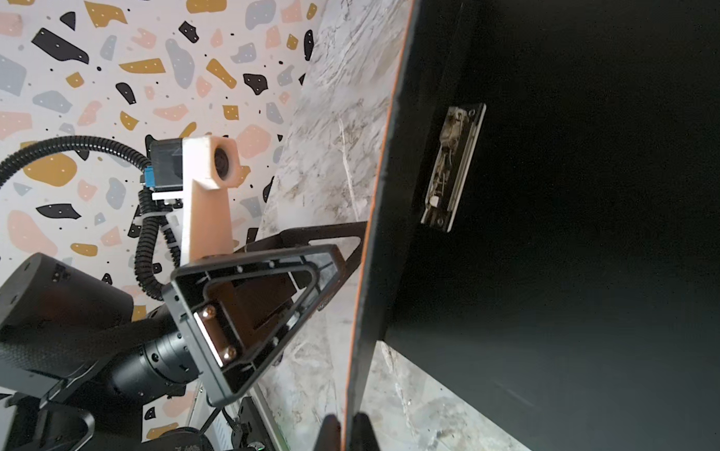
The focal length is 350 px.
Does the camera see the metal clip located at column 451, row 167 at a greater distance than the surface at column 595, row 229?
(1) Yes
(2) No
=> 1
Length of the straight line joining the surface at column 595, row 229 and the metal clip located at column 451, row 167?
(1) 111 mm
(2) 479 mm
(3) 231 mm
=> 1
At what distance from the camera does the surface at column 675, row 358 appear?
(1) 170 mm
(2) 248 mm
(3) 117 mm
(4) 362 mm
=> 1
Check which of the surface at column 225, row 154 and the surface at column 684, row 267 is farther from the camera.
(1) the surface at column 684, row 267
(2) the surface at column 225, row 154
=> 2
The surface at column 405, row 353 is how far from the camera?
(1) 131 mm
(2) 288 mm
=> 2
